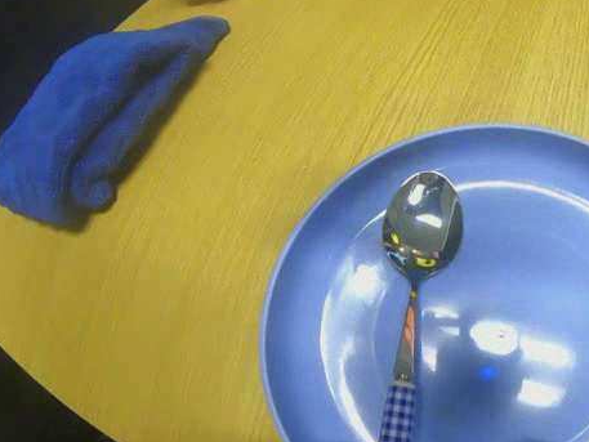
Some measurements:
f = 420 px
When the spot at pixel (249, 309) and the spot at pixel (402, 4) are compared by distance to the camera, the closer is the spot at pixel (249, 309).
Looking through the camera, the spot at pixel (520, 193) is about 18.4 centimeters away.
The distance from the camera to the spot at pixel (119, 398) is 23.8 centimeters.
The range from the camera to the spot at pixel (309, 227) is 19.0 centimeters.
